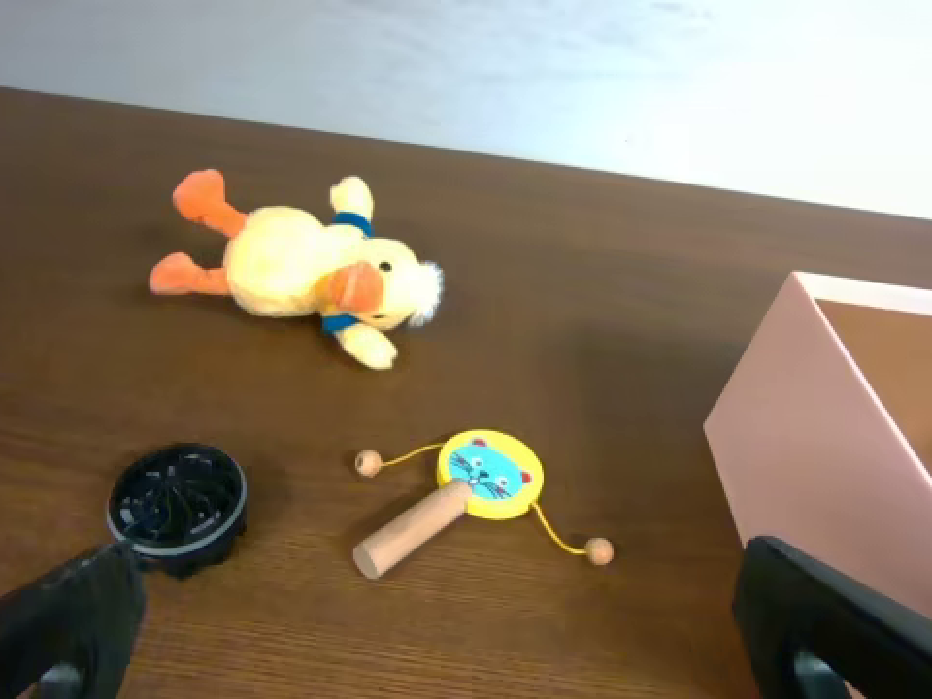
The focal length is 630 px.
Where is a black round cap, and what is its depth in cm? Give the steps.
Location: (179, 503)
Opposite edges: (113, 486), (242, 526)
Apparent size = sqrt((242 - 113)^2 + (526 - 486)^2) = 135 px
Real size ≈ 5.3 cm
Distance = focal length * real size / apparent size = 630 * 5.3 / 135 = 24.7 cm
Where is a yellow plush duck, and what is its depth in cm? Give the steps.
Location: (296, 266)
Opposite edges: (175, 206), (439, 299)
Apparent size = sqrt((439 - 175)^2 + (299 - 206)^2) = 280 px
Real size ≈ 15.3 cm
Distance = focal length * real size / apparent size = 630 * 15.3 / 280 = 34.4 cm
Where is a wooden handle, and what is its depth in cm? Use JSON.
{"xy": [412, 531], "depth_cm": 25.5}
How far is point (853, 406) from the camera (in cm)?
22.6
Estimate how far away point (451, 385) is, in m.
0.34
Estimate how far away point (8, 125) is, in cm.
52.5
